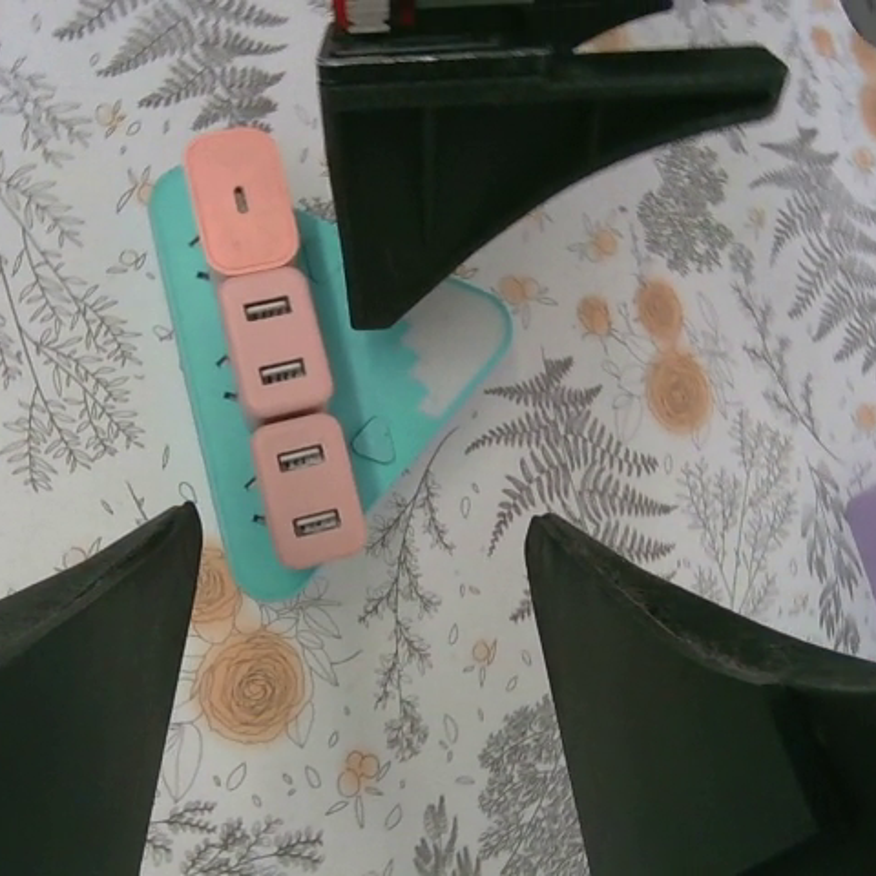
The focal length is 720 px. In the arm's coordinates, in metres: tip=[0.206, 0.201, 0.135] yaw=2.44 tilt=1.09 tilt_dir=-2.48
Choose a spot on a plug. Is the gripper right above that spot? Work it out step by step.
Plug: at (316, 521)
Going straight down, the gripper lands at: (298, 537)
Offset right in the image ≈ 0.005 m
Offset up in the image ≈ 0.004 m
Image right, in the arm's axes = (cos(yaw), sin(yaw)) = (cos(2.44), sin(2.44)) = (-0.764, 0.645)
Image up, in the arm's axes = (-sin(yaw), cos(yaw)) = (-0.645, -0.764)
Move = offset right × image right + offset up × image up = 0.005 × (-0.764, 0.645) + 0.004 × (-0.645, -0.764) = (-0.006, 0.000) m
Goal = tip + move = (0.206, 0.201) + (-0.006, 0.000) = (0.200, 0.201) m
Length of the move = √((-0.006)² + 0.000²) = 0.006 m
Lined up (within 0.02 m)? 0.006 < 0.02, so yes
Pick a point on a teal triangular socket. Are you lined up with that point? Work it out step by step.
Teal triangular socket: at (406, 378)
Going straight down, the gripper lands at: (298, 537)
Offset right in the image ≈ 0.044 m
Offset up in the image ≈ 0.056 m
Image right, in the arm's axes = (cos(yaw), sin(yaw)) = (cos(2.44), sin(2.44)) = (-0.764, 0.645)
Image up, in the arm's axes = (-sin(yaw), cos(yaw)) = (-0.645, -0.764)
Move = offset right × image right + offset up × image up = 0.044 × (-0.764, 0.645) + 0.056 × (-0.645, -0.764) = (-0.070, -0.014) m
Goal = tip + move = (0.206, 0.201) + (-0.070, -0.014) = (0.136, 0.187) m
Length of the move = √((-0.070)² + (-0.014)²) = 0.071 m
Lined up (within 0.02 m)? 0.071 ≥ 0.02, so no
